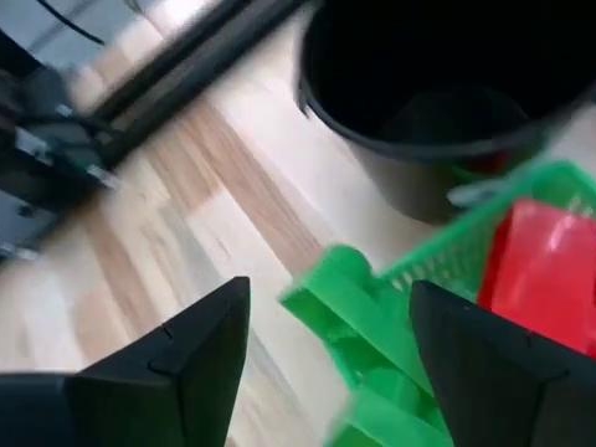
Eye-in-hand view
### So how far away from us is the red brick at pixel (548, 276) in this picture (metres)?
0.172 m.

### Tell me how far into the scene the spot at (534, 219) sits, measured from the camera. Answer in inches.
7.3 in.

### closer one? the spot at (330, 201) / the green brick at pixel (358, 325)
The green brick at pixel (358, 325).

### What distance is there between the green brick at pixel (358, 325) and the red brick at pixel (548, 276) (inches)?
3.3 in.

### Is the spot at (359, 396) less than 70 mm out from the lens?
No.

